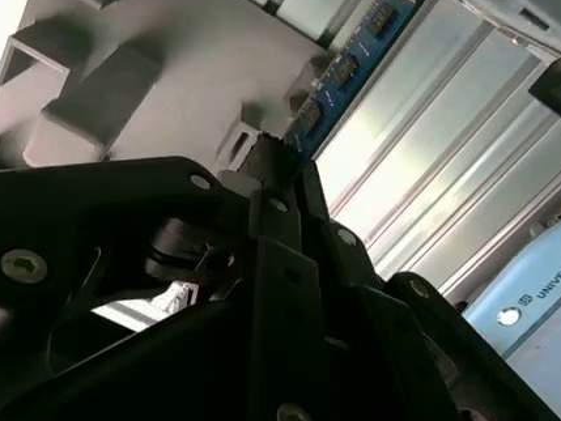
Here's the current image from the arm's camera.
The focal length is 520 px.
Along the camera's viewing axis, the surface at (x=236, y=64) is 33 cm out.
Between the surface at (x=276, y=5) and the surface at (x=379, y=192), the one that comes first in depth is the surface at (x=276, y=5).
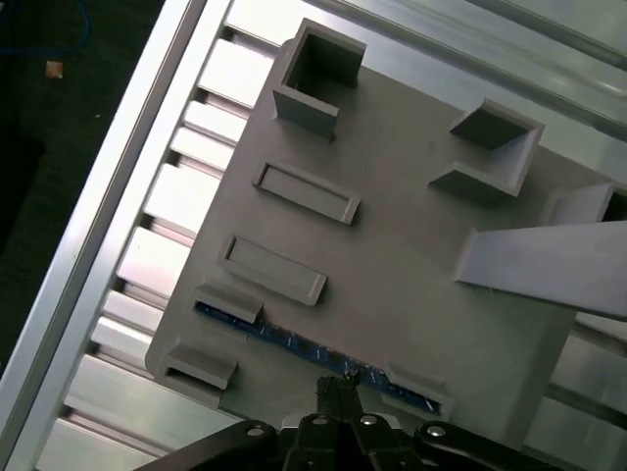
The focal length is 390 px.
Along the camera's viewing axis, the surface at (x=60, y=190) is 104 cm out.
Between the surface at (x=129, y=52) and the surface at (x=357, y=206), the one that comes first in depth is the surface at (x=357, y=206).
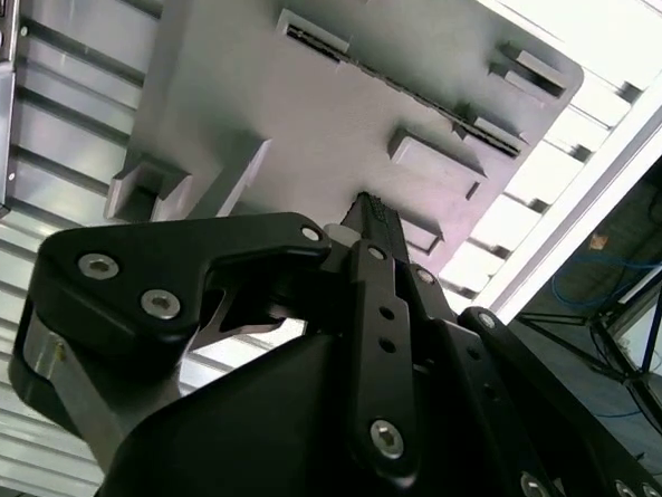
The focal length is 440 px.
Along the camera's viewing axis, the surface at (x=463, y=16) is 22 cm out.
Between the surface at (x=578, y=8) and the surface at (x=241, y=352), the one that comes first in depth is the surface at (x=578, y=8).
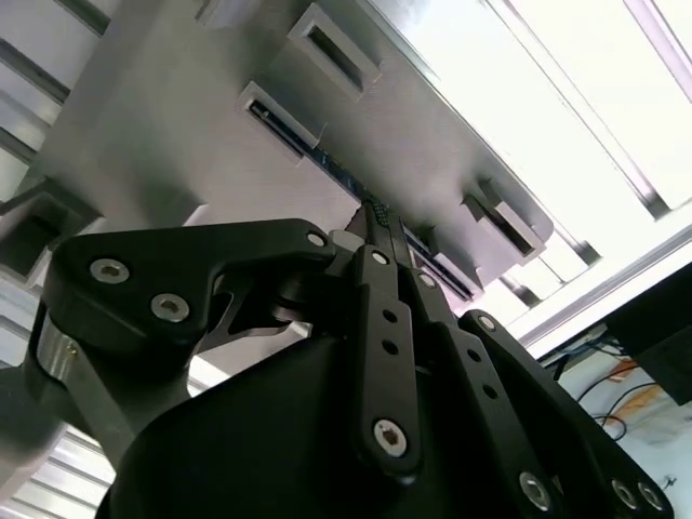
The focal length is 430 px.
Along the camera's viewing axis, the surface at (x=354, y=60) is 16 cm out.
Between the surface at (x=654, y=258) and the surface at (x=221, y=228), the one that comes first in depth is the surface at (x=221, y=228).
